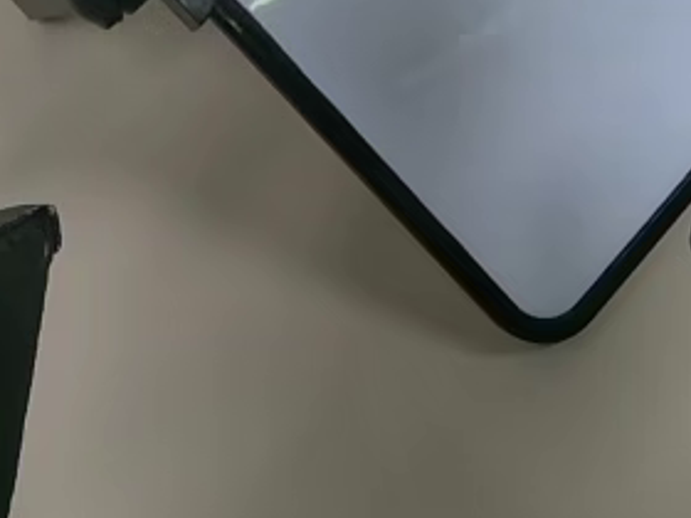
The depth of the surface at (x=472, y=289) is 17.9 cm.
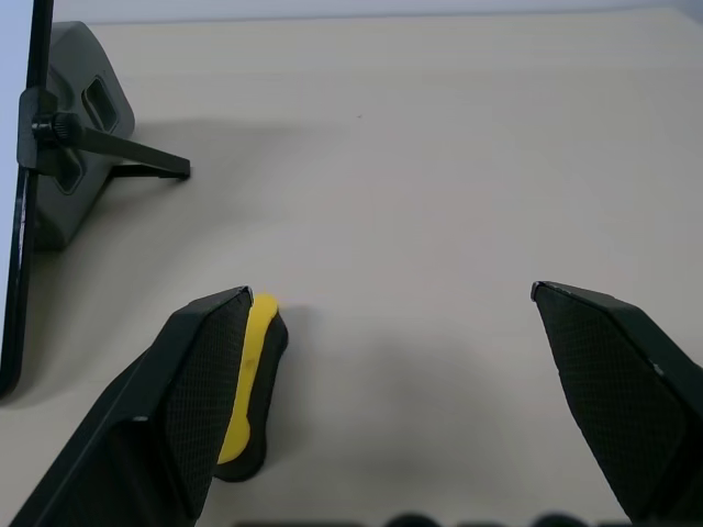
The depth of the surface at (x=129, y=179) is 26.7 cm.
